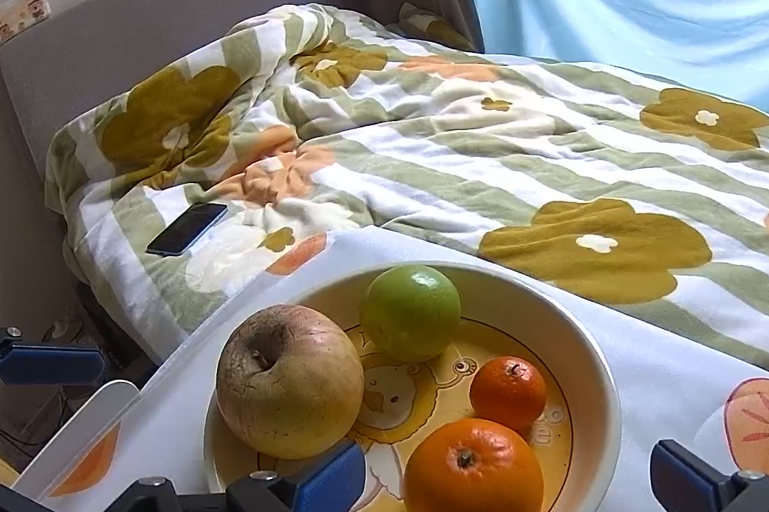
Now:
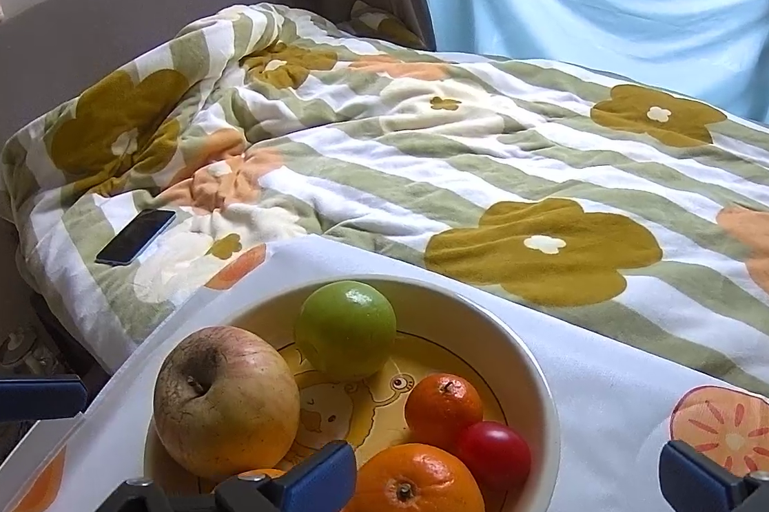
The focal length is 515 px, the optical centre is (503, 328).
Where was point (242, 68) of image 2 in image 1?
[293, 67]
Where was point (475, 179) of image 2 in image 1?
[527, 179]
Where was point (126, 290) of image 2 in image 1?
[177, 280]
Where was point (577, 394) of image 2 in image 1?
[635, 382]
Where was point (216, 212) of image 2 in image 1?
[268, 207]
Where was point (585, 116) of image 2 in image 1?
[634, 119]
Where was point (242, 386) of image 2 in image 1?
[308, 363]
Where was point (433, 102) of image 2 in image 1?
[484, 103]
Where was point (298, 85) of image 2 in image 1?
[348, 84]
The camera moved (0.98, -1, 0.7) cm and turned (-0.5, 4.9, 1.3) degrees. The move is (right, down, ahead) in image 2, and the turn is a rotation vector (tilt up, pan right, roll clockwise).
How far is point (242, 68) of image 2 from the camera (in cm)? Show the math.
Match in image 1: (293, 67)
Lens distortion: too large to triangulate
Depth ≈ 88.9 cm
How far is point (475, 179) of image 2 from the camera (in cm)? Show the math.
Match in image 1: (527, 179)
Lens distortion: small
With the camera's turn undone = (527, 179) rotated by (0.5, -4.9, -1.3) degrees = (479, 174)
Disparity in y = 174 - 179 = -5 px, too small to triangulate
Depth ≈ 78.2 cm
